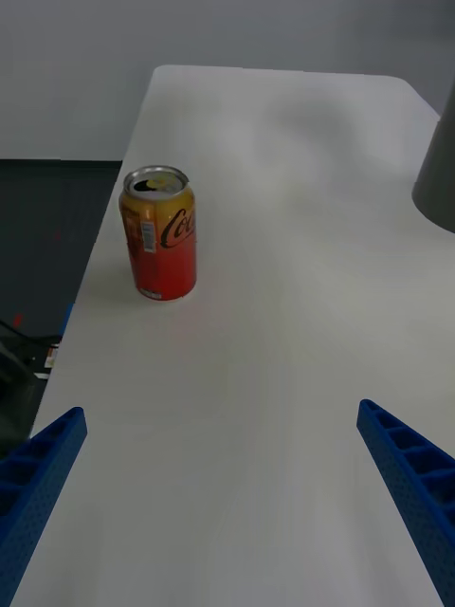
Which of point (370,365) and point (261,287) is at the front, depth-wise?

point (370,365)

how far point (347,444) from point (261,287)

181 millimetres

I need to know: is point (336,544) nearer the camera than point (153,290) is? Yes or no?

yes

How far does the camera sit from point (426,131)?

704 millimetres

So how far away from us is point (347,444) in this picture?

299 millimetres

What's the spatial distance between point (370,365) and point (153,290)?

221 millimetres

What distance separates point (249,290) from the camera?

405 millimetres

